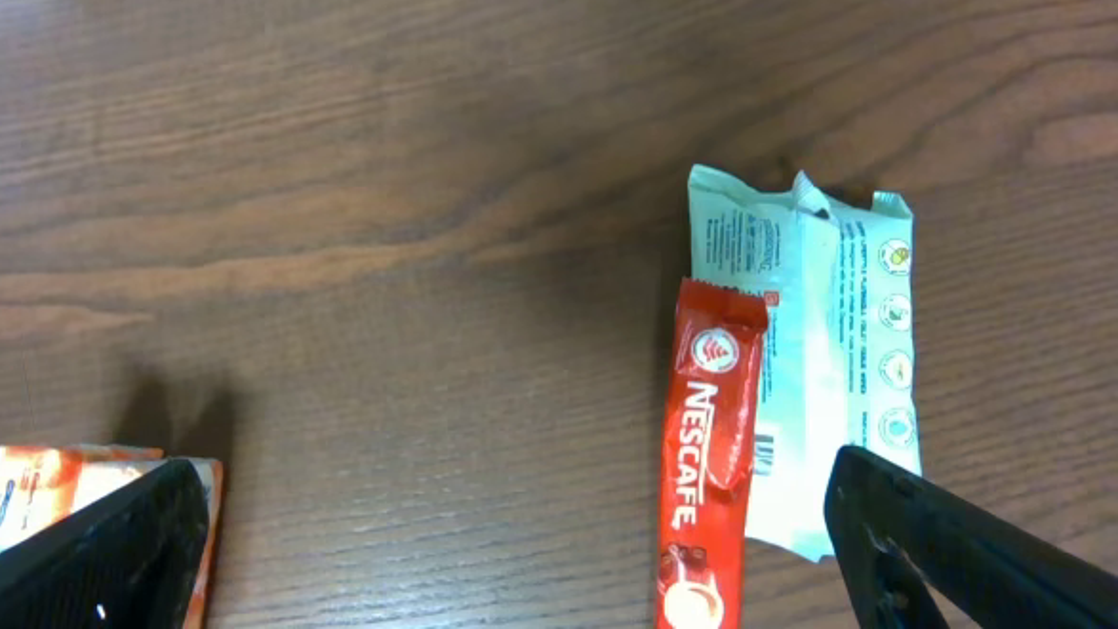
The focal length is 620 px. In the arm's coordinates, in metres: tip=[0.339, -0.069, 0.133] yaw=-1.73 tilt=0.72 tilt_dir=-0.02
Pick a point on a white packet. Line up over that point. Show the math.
White packet: pixel (835, 355)
Spot straight below the gripper: (547, 483)
Error right in the picture ≈ 0.098 m
Error up in the picture ≈ 0.042 m
Picture right, in the arm's axes = (cos(yaw), sin(yaw)) = (cos(-1.73), sin(-1.73)) = (-0.159, -0.987)
Picture up, in the arm's axes = (-sin(yaw), cos(yaw)) = (0.987, -0.159)
Move = error right · picture right + error up · picture up = 0.098 · (-0.159, -0.987) + 0.042 · (0.987, -0.159) = (0.026, -0.103) m
Target = tip + move = (0.339, -0.069) + (0.026, -0.103) = (0.365, -0.172) m
Length of the move = √(0.026² + (-0.103)²) = 0.106 m
Lined up before moving (within 0.02 m)? 0.106 ≥ 0.02, so no
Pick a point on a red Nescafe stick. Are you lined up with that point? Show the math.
Red Nescafe stick: pixel (703, 458)
Spot straight below the gripper: (547, 483)
Error right in the picture ≈ 0.051 m
Error up in the picture ≈ 0.009 m
Picture right, in the arm's axes = (cos(yaw), sin(yaw)) = (cos(-1.73), sin(-1.73)) = (-0.159, -0.987)
Picture up, in the arm's axes = (-sin(yaw), cos(yaw)) = (0.987, -0.159)
Move = error right · picture right + error up · picture up = 0.051 · (-0.159, -0.987) + 0.009 · (0.987, -0.159) = (0.001, -0.052) m
Target = tip + move = (0.339, -0.069) + (0.001, -0.052) = (0.340, -0.121) m
Length of the move = √(0.001² + (-0.052)²) = 0.052 m
Lined up (within 0.02 m)? 0.052 ≥ 0.02, so no
